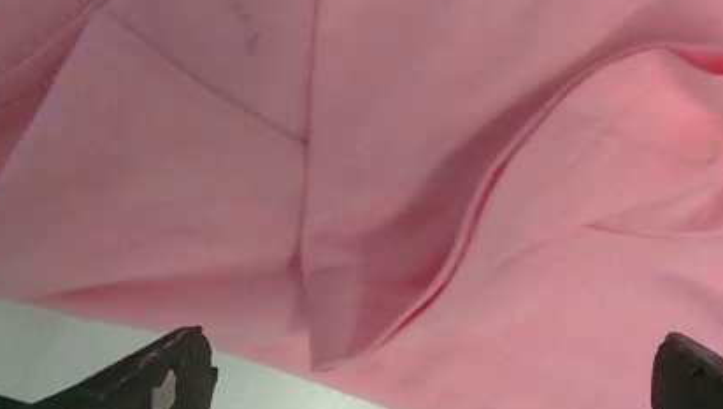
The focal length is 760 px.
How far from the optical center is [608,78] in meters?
0.223

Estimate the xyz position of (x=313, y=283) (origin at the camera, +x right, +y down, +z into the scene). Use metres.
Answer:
(-0.013, 0.023, 0.220)

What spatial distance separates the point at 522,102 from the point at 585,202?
40 millimetres

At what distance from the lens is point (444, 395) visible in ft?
0.795

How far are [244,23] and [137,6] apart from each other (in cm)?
2.5

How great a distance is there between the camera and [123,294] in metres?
0.211

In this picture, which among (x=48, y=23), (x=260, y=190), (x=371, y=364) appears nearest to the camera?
(x=48, y=23)

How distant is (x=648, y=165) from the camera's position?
235 millimetres

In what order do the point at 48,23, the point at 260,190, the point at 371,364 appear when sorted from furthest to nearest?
the point at 371,364 → the point at 260,190 → the point at 48,23

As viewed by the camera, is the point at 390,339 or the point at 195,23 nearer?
the point at 195,23

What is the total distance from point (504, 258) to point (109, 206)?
115 millimetres

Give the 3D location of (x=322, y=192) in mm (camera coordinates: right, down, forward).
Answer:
(-10, -3, 213)

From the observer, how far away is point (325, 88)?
206mm

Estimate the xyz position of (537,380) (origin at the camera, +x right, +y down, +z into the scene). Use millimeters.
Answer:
(60, 59, 249)

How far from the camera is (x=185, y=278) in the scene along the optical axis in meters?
0.214

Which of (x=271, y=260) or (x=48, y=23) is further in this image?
(x=271, y=260)

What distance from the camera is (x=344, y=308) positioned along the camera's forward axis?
0.734 ft

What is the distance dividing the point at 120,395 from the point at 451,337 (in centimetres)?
14.2

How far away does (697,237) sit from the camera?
9.71 inches

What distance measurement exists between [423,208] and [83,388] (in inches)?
4.98

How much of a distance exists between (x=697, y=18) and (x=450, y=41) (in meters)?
0.079

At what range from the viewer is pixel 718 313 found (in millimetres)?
258

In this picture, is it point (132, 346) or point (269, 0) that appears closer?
point (269, 0)
